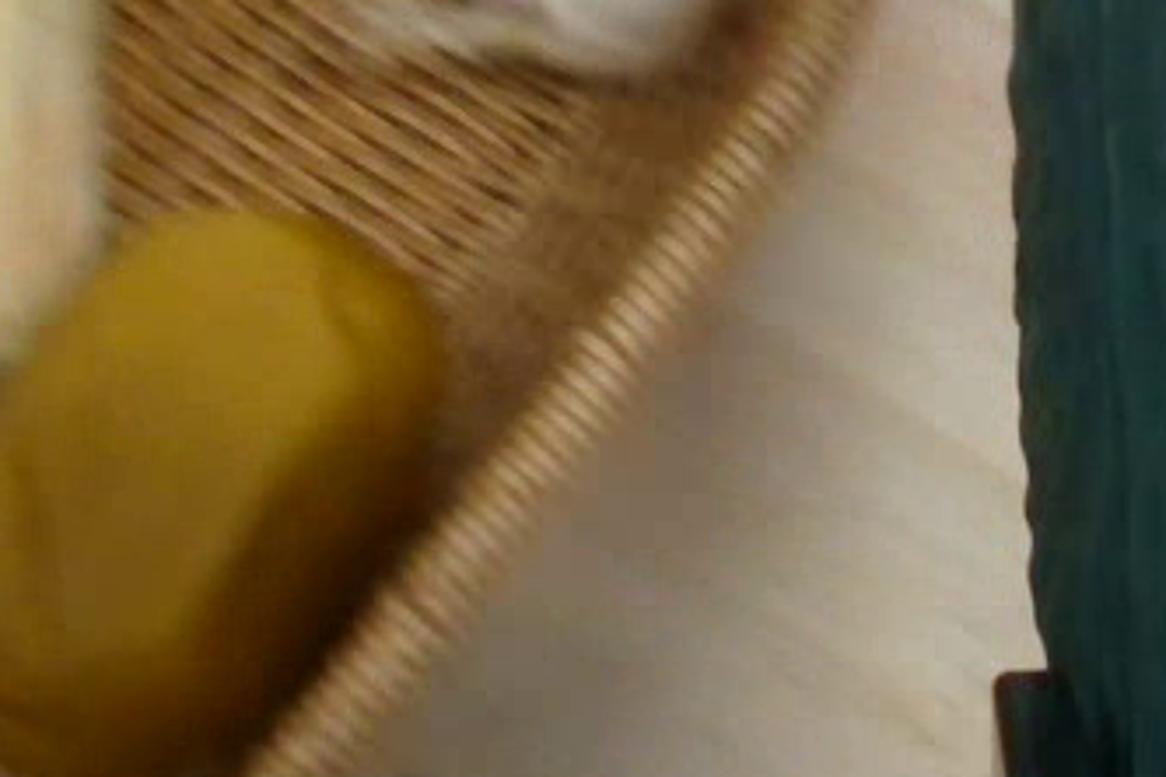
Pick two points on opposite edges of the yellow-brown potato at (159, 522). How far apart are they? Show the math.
Real size: about 8.8 cm
Endpoints: (1, 747), (359, 241)
Size in pixels = sqrt((359 - 1)^2 + (747 - 241)^2) = 620 px
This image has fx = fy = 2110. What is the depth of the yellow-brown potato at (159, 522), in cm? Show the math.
Depth = focal length * real size / size in pixels = 2110 * 8.8 / 620 = 29.9 cm
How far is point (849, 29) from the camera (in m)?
0.309
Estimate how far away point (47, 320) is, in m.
0.307
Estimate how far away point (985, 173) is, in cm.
38.2
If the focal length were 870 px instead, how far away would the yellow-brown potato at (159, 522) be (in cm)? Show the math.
Depth = focal length * real size / size in pixels = 870 * 8.8 / 620 = 12.3 cm
